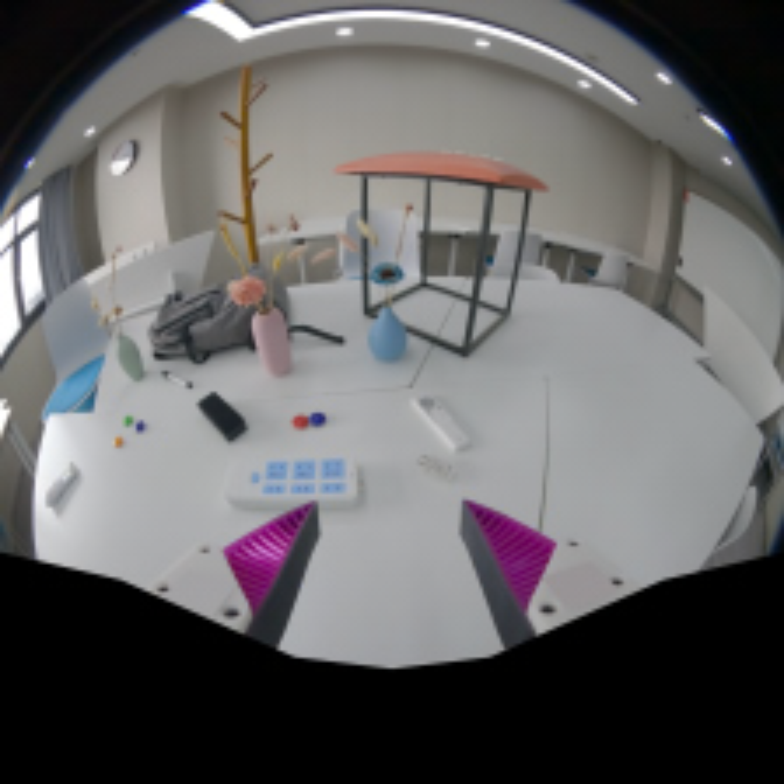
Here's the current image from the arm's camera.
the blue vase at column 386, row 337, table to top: 113mm
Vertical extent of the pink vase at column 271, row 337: 147mm
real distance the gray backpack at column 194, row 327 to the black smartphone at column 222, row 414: 328mm
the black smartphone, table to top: 33mm
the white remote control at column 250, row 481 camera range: 429mm
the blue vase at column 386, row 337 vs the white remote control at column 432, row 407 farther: the blue vase
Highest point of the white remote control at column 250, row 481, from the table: 33mm
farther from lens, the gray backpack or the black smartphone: the gray backpack
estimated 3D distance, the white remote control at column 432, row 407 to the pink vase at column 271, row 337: 367mm
